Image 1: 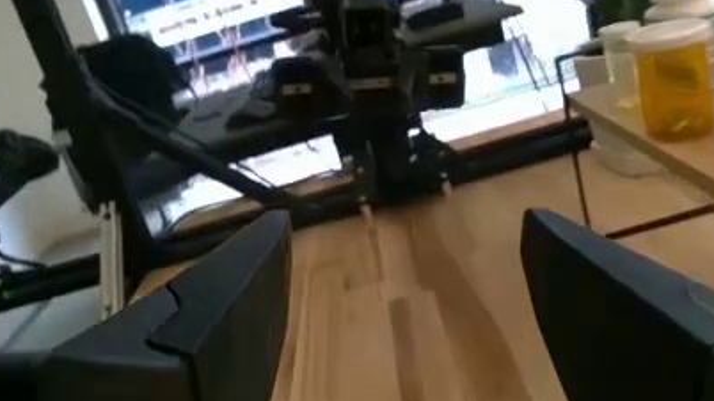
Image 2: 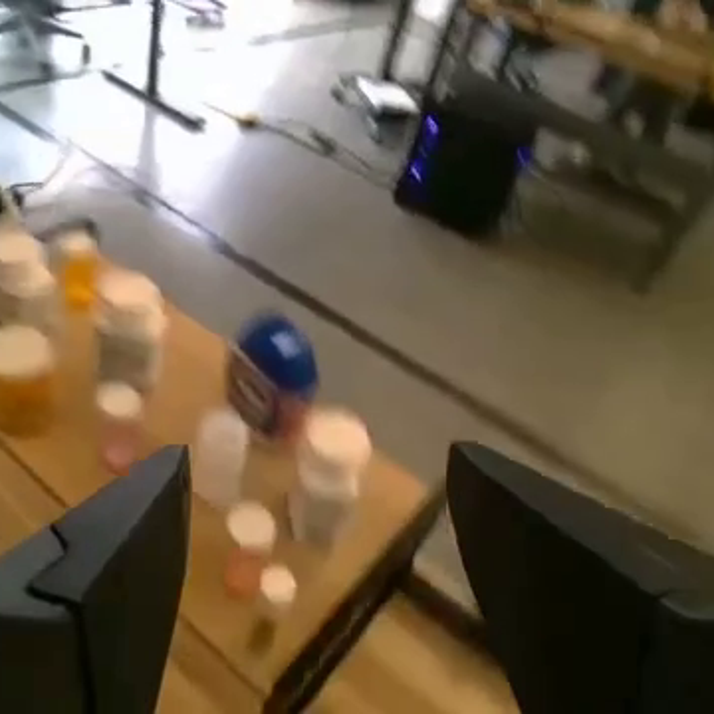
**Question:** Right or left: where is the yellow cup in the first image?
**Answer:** Right

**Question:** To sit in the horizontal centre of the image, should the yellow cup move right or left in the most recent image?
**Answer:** Right

